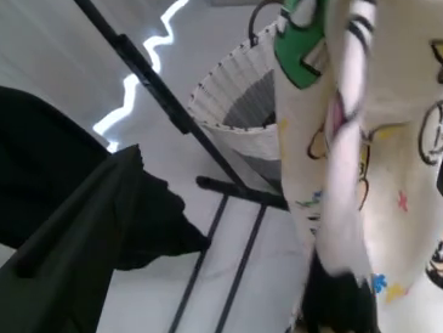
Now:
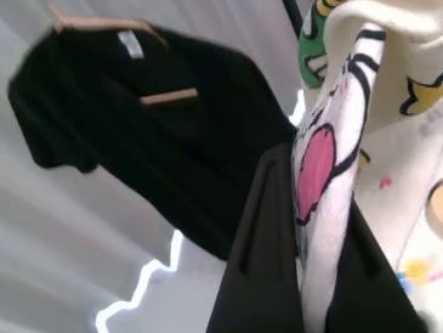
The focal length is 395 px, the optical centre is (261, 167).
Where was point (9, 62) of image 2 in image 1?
out of view
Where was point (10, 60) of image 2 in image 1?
out of view
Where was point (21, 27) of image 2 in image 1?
out of view
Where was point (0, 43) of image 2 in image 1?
out of view
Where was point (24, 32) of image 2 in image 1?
out of view
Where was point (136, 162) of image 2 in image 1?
out of view
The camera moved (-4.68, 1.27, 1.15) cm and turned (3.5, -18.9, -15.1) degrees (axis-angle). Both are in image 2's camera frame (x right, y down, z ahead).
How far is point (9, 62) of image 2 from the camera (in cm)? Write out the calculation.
Same point in image 1: out of view, so can't triangulate
Estimated depth ~ 94.8 cm
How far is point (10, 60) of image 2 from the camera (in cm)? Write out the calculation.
Same point in image 1: out of view, so can't triangulate
Estimated depth ~ 95.0 cm
